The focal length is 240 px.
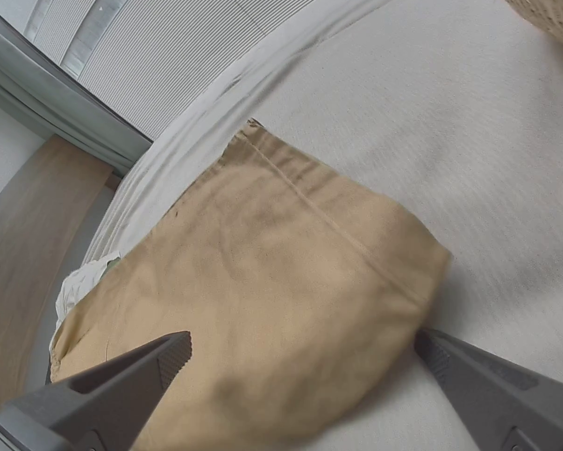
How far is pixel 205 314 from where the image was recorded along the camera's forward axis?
13.9 centimetres

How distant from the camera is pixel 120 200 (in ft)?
2.721

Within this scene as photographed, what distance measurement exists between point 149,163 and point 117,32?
724 millimetres

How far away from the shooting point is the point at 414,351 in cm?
7.1

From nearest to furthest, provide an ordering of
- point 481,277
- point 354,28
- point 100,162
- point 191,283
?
point 481,277 < point 191,283 < point 354,28 < point 100,162

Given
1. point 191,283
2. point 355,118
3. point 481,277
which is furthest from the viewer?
point 191,283

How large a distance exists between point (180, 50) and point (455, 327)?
1249mm

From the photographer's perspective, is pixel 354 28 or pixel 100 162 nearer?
pixel 354 28

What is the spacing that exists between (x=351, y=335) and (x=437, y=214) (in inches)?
2.32

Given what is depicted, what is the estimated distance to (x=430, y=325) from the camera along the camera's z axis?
70 millimetres

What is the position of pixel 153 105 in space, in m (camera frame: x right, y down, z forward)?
(-0.643, -0.577, 1.044)

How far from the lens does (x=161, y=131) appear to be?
3.721ft

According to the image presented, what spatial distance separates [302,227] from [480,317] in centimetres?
8.7

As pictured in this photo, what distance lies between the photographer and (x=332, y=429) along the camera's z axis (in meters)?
0.076

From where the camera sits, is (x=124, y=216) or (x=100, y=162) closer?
(x=124, y=216)

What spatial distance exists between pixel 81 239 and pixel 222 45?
106.4 cm

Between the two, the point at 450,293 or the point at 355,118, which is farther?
the point at 355,118

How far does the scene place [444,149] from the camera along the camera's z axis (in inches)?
3.79

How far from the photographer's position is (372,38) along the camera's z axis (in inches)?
7.88

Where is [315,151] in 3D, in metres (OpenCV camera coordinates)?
(0.024, -0.052, 0.165)

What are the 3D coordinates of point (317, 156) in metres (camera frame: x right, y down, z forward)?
(0.024, -0.048, 0.160)

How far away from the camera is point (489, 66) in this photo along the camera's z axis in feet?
0.308

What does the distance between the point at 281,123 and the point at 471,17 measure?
0.655ft
